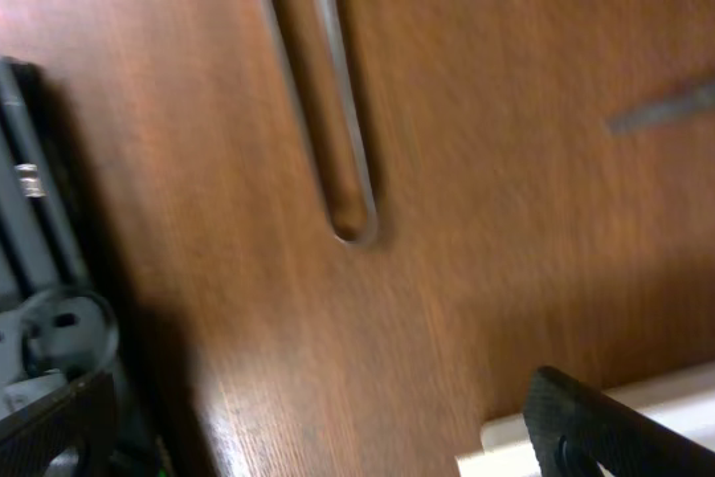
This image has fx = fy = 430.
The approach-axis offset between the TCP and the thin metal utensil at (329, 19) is 14.2 centimeters.
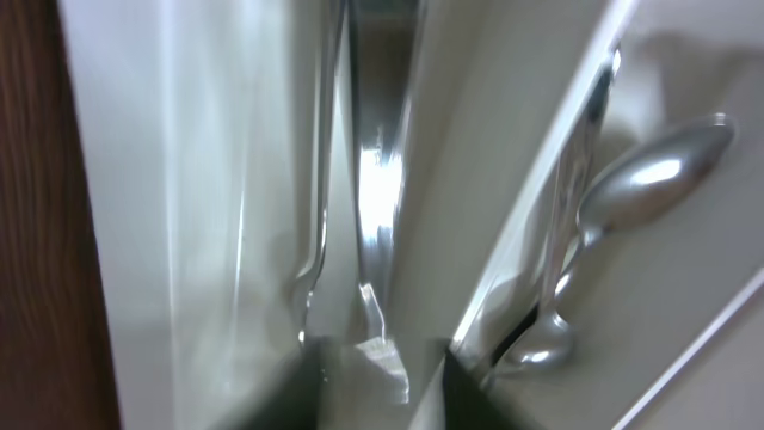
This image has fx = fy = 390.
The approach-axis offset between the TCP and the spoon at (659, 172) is 8.0 centimeters.
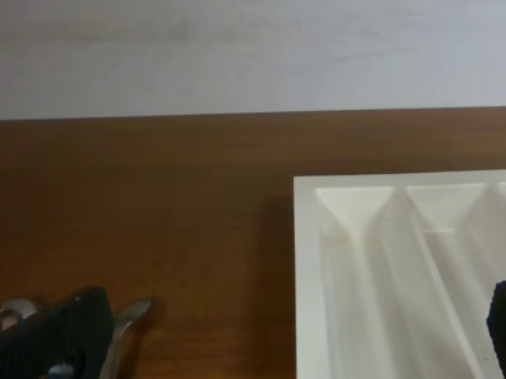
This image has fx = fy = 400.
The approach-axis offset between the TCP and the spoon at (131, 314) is 14.2 centimeters.
